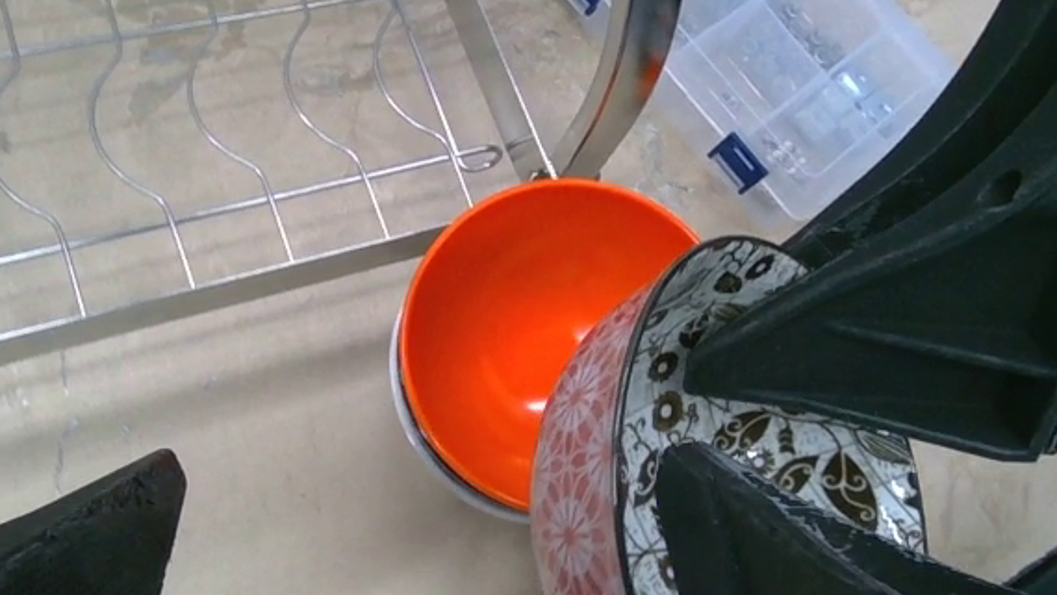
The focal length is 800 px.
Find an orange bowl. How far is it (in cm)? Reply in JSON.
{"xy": [559, 245], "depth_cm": 29.0}
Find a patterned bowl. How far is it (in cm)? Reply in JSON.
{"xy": [837, 468], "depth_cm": 20.2}
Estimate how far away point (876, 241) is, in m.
0.18
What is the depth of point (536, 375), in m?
0.29
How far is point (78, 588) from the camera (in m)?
0.11
